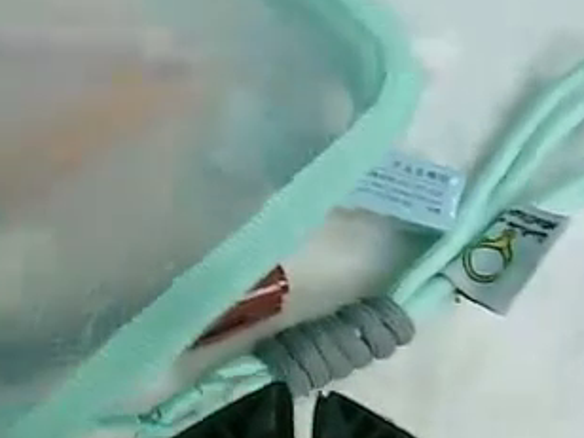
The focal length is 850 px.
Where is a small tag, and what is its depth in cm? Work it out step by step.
Position in the image: (495, 268)
Edge pixels: (471, 298), (533, 209)
Size in pixels = sqrt((533 - 471)**2 + (298 - 209)**2) = 108 px
True size ~ 2.9 cm
Distance = focal length * true size / size in pixels = 850 * 2.9 / 108 = 22.8 cm
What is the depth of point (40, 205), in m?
0.209
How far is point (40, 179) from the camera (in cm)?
21.0
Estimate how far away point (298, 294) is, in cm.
21.9
